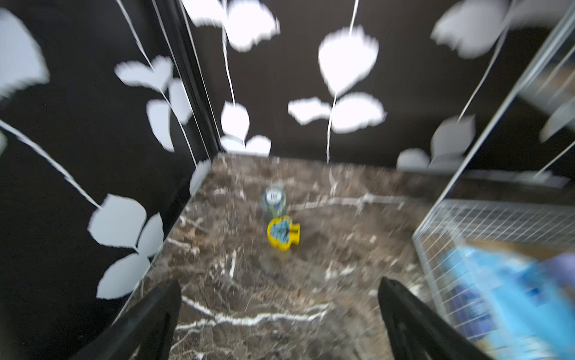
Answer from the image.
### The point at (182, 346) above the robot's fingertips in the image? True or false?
false

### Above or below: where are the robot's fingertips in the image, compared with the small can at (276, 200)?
below

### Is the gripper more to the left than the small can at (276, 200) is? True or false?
false

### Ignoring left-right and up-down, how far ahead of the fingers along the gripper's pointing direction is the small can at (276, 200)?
8.9 in

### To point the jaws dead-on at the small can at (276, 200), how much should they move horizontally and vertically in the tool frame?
0.4 in left and 4.0 in down

